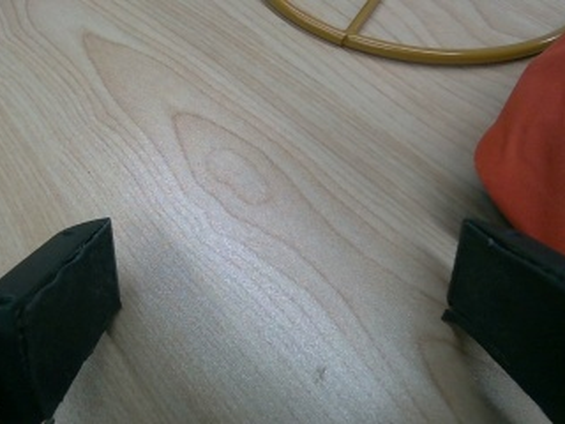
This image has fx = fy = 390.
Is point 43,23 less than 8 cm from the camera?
no
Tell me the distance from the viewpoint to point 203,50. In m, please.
I'd say 0.142 m.
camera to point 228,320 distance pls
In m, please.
0.096 m.
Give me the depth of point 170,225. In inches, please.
It's about 4.2 in away.
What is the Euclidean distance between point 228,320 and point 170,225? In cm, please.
Roughly 3.2 cm in a straight line.
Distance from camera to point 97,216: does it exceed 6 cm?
yes
